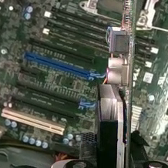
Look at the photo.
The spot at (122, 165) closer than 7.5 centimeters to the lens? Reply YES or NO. NO
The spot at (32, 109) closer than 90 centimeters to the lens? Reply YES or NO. YES
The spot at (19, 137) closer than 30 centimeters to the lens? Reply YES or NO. NO
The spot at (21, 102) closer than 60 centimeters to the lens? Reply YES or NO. YES
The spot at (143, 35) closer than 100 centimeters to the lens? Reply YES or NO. YES
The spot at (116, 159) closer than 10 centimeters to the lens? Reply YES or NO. NO
